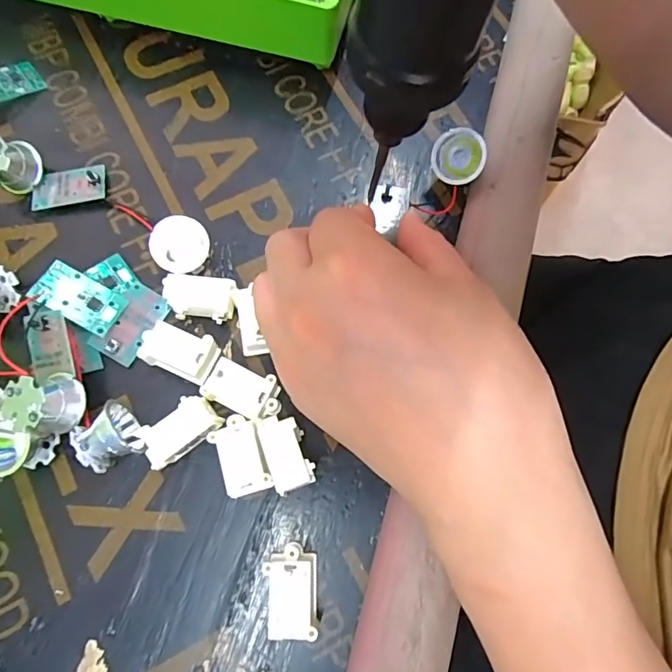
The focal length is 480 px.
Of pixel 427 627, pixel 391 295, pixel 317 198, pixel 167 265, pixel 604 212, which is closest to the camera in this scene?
pixel 391 295

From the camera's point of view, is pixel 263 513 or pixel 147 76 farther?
pixel 147 76

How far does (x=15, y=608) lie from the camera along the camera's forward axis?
0.171 m

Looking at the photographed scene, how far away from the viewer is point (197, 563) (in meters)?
0.178

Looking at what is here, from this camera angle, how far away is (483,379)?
0.434 feet

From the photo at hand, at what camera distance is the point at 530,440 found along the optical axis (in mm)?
133

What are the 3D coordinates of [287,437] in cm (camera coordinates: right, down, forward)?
(-1.8, 3.8, 17.7)

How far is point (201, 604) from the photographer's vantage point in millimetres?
175

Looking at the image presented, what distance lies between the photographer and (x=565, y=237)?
1051 millimetres

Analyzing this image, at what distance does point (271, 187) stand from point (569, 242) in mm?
1002

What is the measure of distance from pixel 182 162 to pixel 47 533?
167 millimetres

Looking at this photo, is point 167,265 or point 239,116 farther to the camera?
point 239,116

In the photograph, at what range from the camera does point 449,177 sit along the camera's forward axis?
211 mm

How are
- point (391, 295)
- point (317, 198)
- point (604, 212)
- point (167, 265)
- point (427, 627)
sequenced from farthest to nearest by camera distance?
point (604, 212)
point (317, 198)
point (167, 265)
point (427, 627)
point (391, 295)

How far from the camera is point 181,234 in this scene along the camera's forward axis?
0.194m

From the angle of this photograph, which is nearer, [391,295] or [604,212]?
[391,295]

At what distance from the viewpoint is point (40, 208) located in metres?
0.213

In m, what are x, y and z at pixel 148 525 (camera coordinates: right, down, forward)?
(-0.070, 0.071, 0.180)

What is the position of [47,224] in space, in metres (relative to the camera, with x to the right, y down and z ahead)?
(-0.129, -0.050, 0.214)

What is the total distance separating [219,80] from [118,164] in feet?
0.215

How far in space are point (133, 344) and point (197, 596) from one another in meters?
0.100

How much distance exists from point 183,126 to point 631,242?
1.066 metres

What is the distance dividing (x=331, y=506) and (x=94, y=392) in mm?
105
